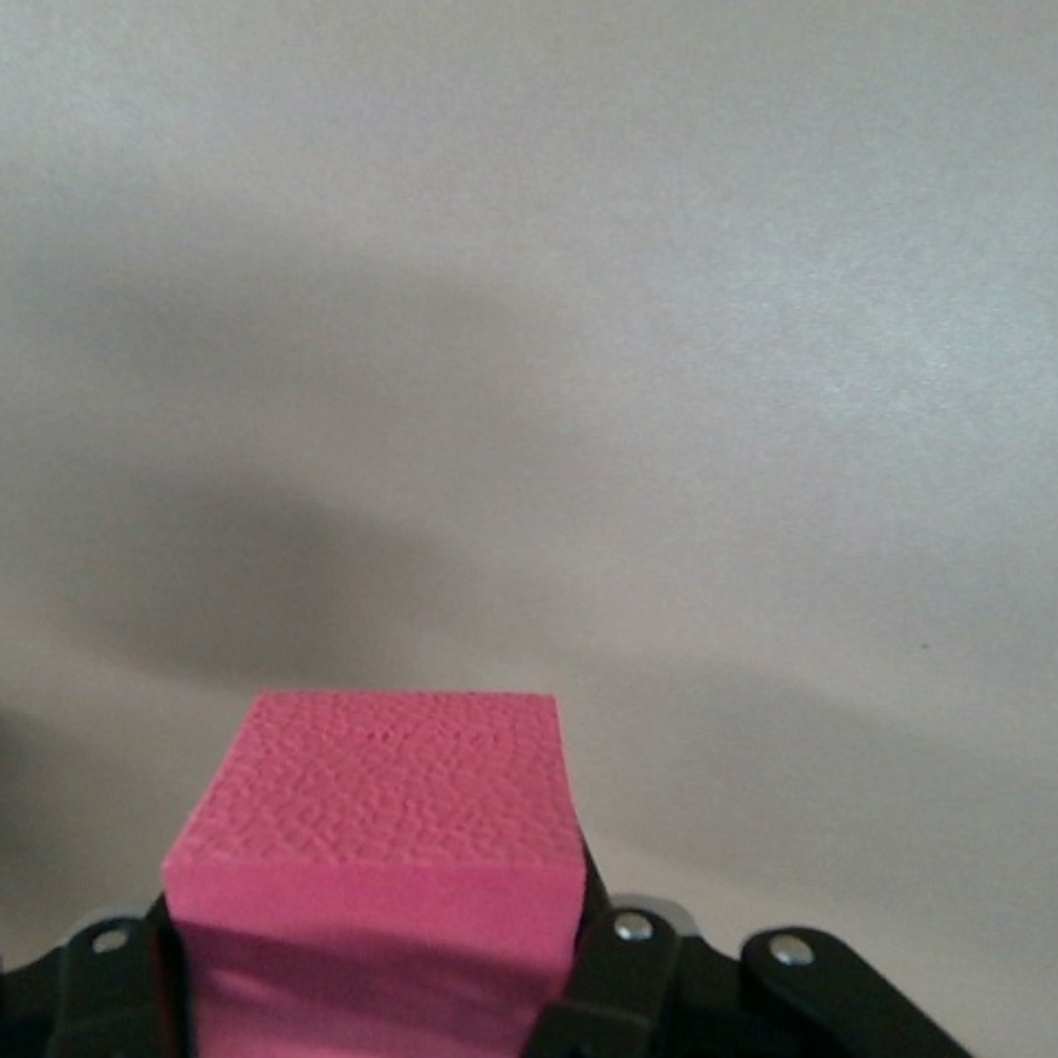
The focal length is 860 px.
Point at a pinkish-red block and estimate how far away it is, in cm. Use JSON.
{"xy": [375, 865], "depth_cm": 10.9}
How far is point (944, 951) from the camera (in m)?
0.311
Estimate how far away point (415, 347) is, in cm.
26.9
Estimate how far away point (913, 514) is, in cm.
26.8
